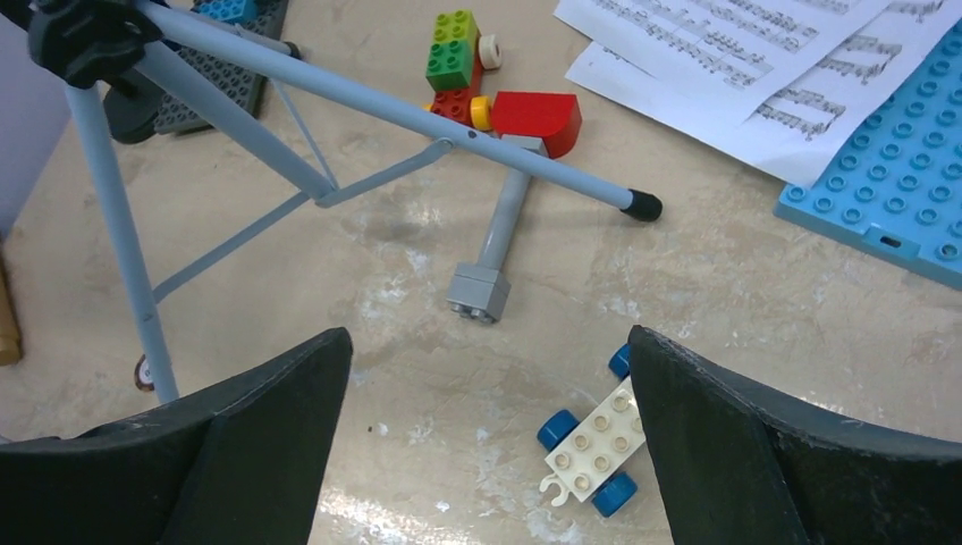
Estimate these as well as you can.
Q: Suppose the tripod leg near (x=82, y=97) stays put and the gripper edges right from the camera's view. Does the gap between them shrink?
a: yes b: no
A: b: no
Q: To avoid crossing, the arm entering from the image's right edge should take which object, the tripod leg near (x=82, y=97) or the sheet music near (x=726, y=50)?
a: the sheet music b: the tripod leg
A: a: the sheet music
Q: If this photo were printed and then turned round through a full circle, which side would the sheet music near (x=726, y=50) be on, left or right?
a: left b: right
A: b: right
